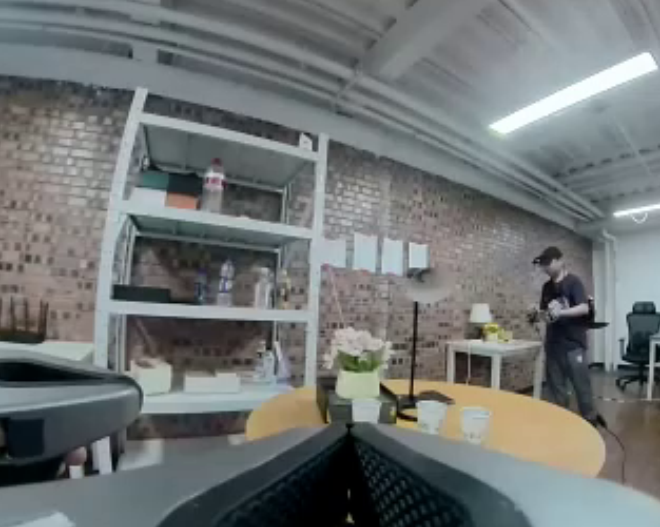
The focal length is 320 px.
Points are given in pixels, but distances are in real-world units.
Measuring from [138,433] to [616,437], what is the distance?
3.503 metres

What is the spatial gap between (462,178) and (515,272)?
131.3 centimetres

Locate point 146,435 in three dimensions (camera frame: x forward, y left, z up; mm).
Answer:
(1608, 1096, -1007)

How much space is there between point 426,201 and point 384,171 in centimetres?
50.7

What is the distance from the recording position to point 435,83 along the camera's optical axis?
2.398 meters

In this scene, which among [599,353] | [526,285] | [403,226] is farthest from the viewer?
[599,353]

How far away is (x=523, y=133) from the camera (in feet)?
8.731

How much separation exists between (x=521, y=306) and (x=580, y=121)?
2145 millimetres

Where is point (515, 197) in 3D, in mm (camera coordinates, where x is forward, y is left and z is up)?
(3515, -2291, 835)

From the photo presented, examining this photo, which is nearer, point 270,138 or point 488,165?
point 270,138

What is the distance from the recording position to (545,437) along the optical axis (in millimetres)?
635

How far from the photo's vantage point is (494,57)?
1990 millimetres

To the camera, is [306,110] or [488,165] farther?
[488,165]

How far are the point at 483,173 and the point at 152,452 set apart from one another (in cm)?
383.7

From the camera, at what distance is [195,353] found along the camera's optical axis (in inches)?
71.44

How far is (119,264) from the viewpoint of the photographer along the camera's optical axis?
1.646m

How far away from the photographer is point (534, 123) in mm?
2533

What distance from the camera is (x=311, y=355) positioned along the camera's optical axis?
1.512m

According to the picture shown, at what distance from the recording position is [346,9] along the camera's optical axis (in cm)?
178.2

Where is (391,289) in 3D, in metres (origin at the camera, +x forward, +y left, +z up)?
(2.501, -0.491, -0.212)

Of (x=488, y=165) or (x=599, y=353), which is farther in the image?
(x=599, y=353)

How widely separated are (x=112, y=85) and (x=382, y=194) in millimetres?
2132

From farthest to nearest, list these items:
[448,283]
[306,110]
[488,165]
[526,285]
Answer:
1. [526,285]
2. [488,165]
3. [306,110]
4. [448,283]
